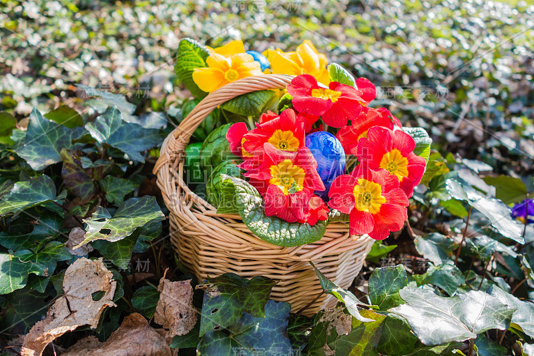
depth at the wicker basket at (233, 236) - 27.3 cm
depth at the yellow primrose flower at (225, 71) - 33.5 cm
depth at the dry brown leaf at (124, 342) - 28.1 cm
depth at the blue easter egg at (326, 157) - 28.7 cm
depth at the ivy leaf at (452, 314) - 26.9 cm
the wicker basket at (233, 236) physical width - 14.3 cm
